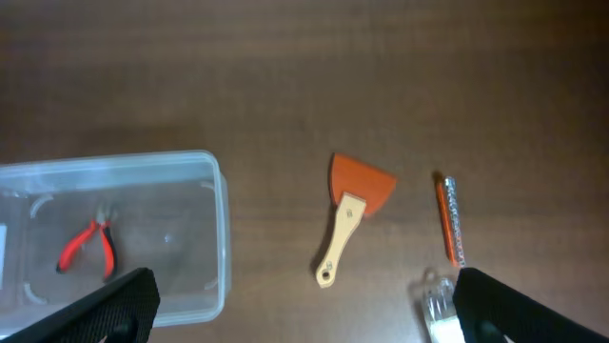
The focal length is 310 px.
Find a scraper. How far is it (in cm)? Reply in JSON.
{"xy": [363, 186], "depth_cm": 44.9}
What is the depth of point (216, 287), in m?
0.427
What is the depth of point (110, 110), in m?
0.474
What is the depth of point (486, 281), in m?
0.080
